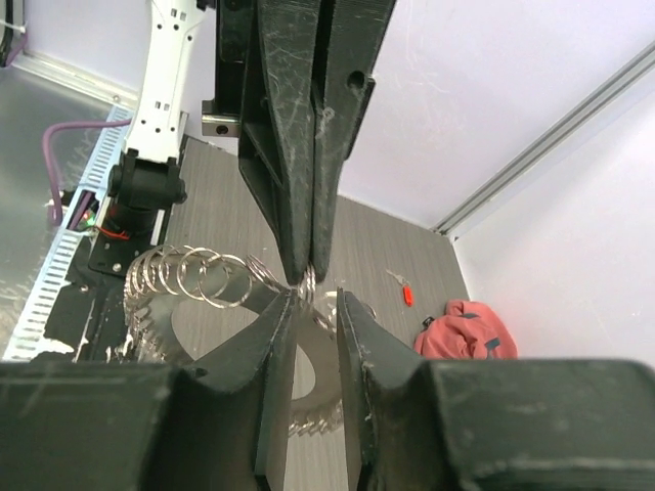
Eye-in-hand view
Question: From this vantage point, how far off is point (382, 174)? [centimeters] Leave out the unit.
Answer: 97.0

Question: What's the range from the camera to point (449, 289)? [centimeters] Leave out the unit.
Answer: 94.9

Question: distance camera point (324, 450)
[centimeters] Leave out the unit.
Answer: 56.7

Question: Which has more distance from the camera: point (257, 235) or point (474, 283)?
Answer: point (474, 283)

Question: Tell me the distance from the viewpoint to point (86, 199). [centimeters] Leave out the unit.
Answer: 59.4

